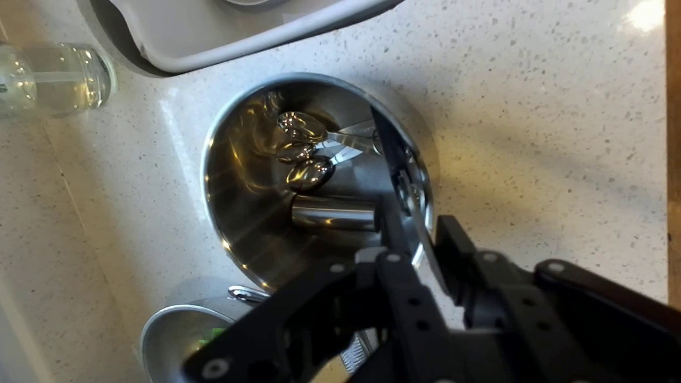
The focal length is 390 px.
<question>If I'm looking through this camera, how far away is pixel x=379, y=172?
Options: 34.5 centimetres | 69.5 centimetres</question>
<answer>34.5 centimetres</answer>
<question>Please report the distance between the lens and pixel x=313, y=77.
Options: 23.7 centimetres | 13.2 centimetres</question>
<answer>23.7 centimetres</answer>
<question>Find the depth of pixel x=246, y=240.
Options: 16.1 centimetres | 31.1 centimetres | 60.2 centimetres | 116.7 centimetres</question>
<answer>31.1 centimetres</answer>
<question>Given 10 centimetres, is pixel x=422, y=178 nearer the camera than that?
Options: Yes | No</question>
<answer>No</answer>
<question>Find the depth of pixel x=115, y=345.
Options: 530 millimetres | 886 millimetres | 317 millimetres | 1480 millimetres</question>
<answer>530 millimetres</answer>
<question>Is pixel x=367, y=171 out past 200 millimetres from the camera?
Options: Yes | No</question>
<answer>Yes</answer>
